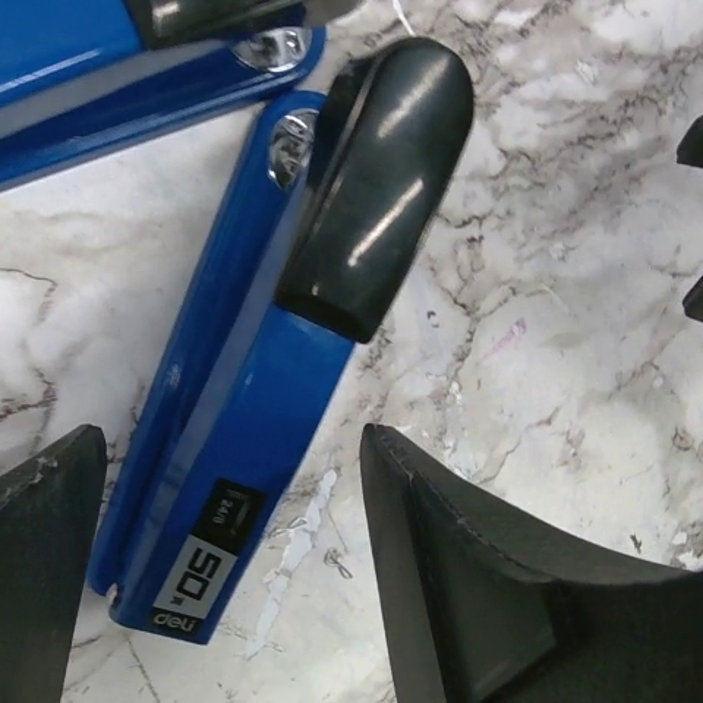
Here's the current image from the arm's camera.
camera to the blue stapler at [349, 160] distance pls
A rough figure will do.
13 cm
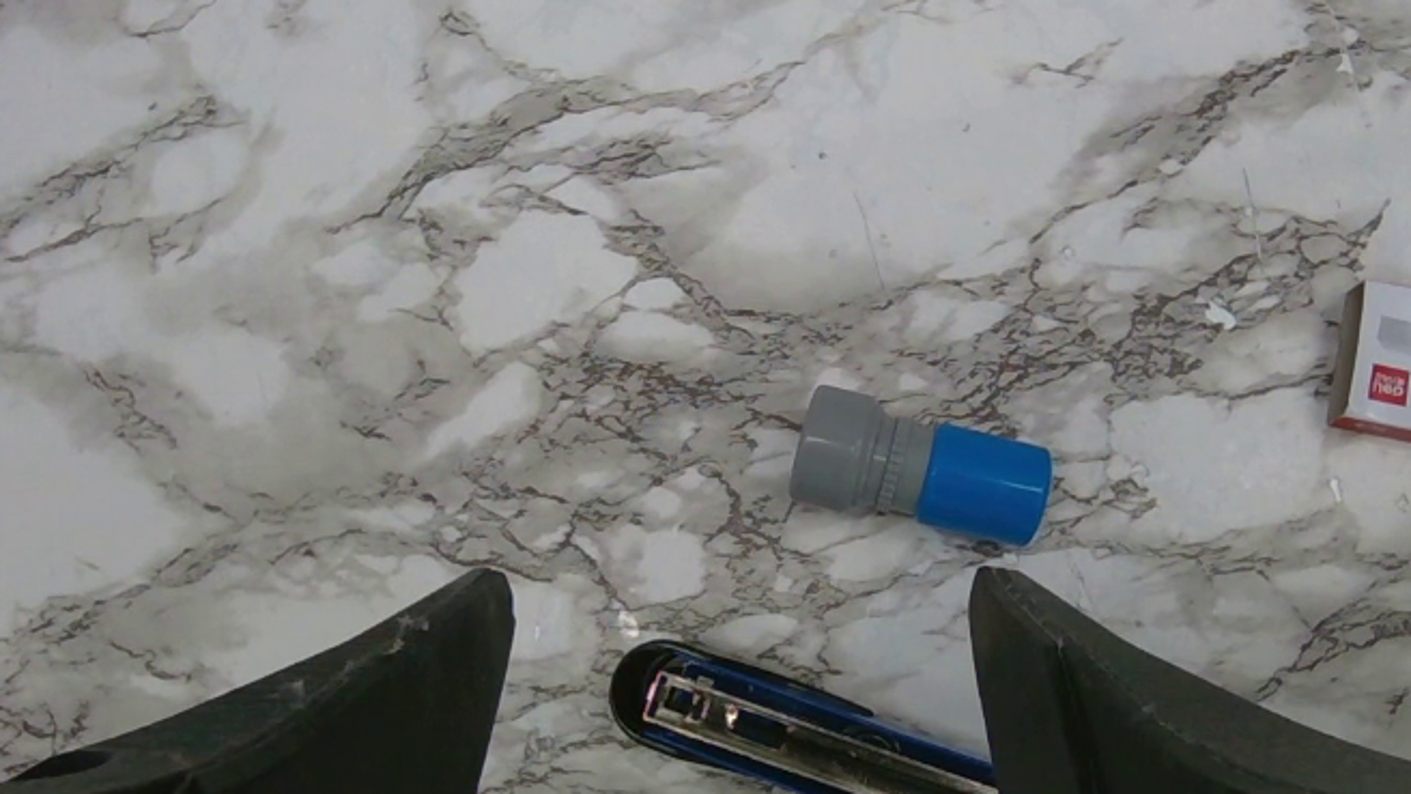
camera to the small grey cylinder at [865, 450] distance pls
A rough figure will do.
24 cm
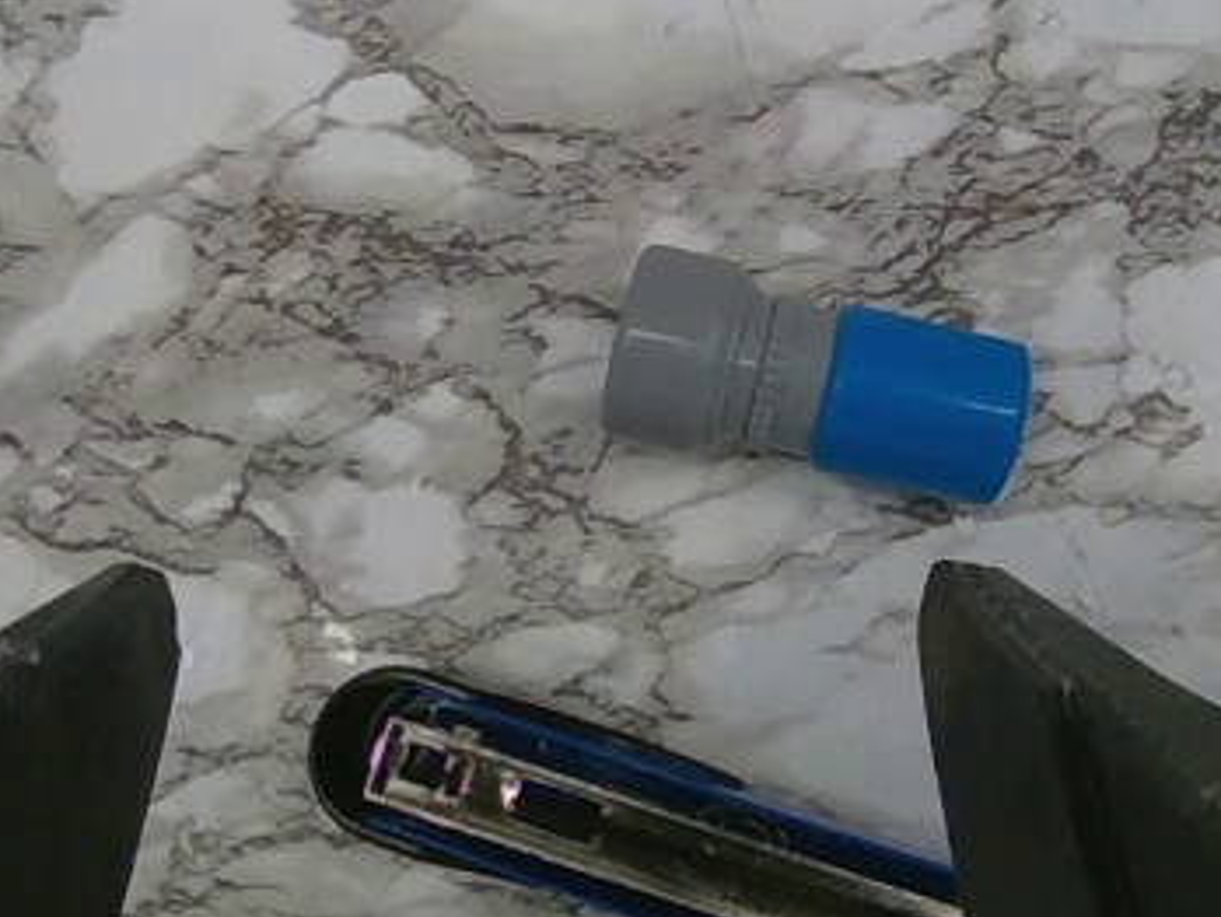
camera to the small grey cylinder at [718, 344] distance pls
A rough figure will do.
24 cm
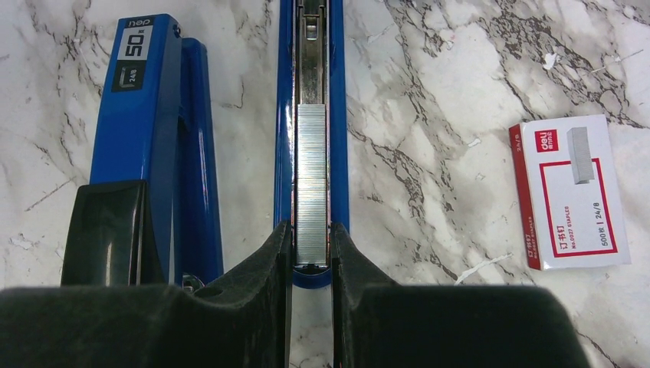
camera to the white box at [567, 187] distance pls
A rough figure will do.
15 cm
